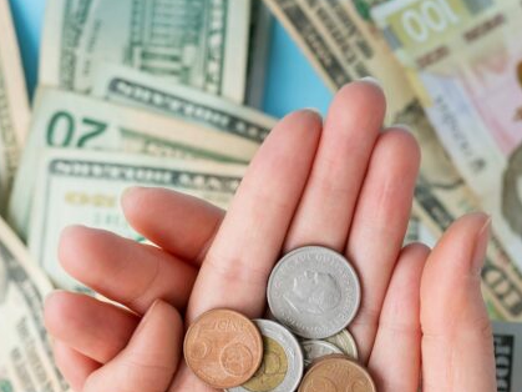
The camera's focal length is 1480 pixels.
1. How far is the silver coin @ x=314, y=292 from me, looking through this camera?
38.3 centimeters
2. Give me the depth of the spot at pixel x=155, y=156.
47.9 centimeters
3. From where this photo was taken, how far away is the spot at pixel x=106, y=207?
48.0 centimeters
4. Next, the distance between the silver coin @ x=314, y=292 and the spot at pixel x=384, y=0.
14.3 centimeters
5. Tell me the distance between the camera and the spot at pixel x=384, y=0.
48.0 centimeters
